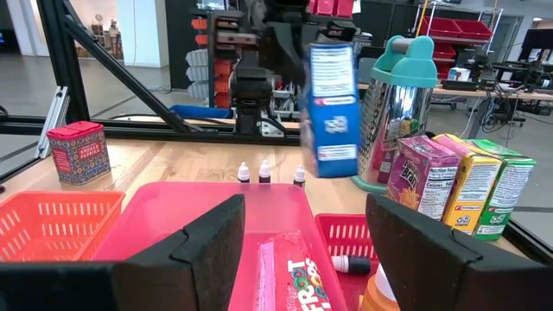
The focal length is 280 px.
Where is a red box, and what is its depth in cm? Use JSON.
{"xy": [78, 139], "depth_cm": 40.5}
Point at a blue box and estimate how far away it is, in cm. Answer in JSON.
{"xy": [331, 141], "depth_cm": 25.0}
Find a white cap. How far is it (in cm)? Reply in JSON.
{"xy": [263, 168], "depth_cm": 43.6}
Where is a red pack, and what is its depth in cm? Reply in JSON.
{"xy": [290, 289], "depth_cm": 12.4}
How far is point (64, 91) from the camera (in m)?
0.54
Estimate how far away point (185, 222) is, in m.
0.33
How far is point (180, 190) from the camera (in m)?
0.31
